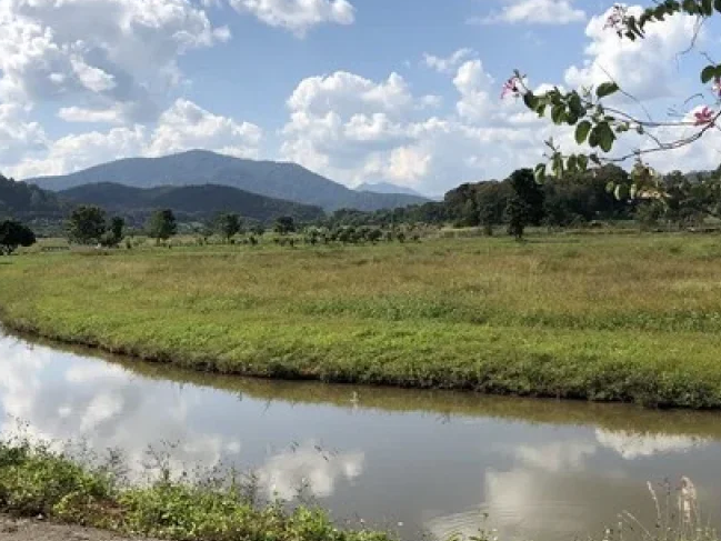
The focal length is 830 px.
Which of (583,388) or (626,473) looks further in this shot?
(583,388)

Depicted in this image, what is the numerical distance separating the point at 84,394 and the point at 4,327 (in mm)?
15362

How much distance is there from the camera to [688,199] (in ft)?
10.9

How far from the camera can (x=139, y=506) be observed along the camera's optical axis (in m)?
7.58

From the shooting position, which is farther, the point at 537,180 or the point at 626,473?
the point at 626,473

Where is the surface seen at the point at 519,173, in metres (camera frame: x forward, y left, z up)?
(76.90, -14.87, 9.03)

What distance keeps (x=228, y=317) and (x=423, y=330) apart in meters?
7.23

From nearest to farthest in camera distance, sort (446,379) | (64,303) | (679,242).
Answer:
(446,379) < (64,303) < (679,242)

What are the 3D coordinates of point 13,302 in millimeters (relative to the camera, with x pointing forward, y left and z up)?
(36910, 14994, -1379)

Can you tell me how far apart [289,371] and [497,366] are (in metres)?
5.04

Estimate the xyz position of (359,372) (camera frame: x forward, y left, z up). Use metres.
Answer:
(18.80, 0.01, -2.29)

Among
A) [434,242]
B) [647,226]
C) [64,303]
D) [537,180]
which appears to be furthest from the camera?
[434,242]

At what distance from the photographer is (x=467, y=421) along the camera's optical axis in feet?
49.7

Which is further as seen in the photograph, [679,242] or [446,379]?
[679,242]

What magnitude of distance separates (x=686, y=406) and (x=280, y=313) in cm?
1324

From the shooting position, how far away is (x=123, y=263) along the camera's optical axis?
5303cm

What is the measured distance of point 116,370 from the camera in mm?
22165

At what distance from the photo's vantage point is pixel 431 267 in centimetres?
3977

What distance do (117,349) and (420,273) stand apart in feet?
47.9

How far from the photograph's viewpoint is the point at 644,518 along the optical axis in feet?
31.4

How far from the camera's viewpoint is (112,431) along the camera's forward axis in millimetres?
15201

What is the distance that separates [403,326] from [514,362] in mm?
4917

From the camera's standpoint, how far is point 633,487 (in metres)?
10.9
